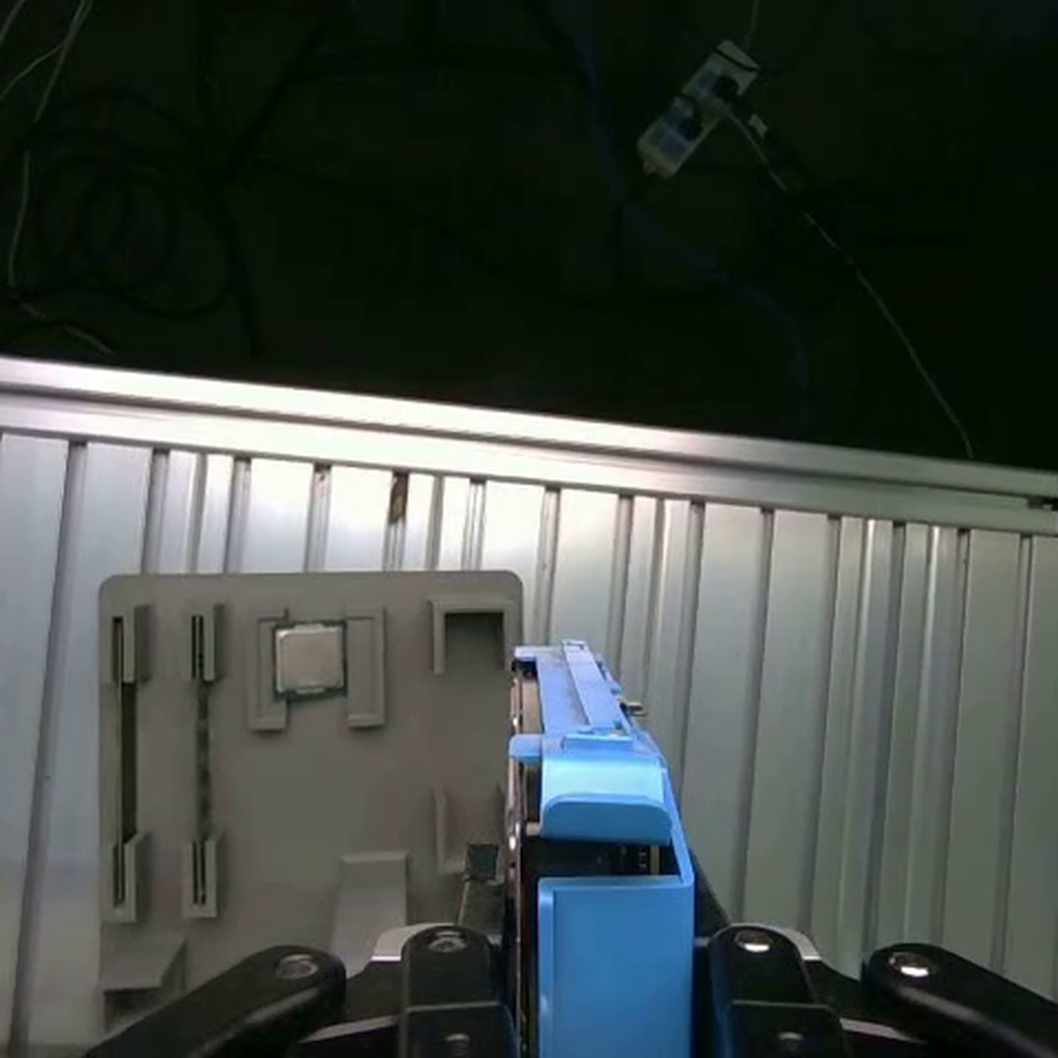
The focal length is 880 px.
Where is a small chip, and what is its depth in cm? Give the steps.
Position in the image: (303, 657)
Edge pixels: (309, 624), (309, 695)
Span in pixels = 695 − 624 = 71 px
True span ≈ 3.5 cm
Depth = focal length × true span / span in pixels = 880 × 3.5 / 71 = 43.4 cm
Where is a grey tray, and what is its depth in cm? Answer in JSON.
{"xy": [190, 730], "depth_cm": 42.1}
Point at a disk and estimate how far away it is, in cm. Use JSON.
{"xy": [596, 827], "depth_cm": 11.7}
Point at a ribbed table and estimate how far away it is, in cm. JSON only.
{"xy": [849, 664], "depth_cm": 48.3}
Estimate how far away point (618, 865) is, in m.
0.120
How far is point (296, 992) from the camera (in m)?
0.097
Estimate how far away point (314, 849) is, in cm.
42.9
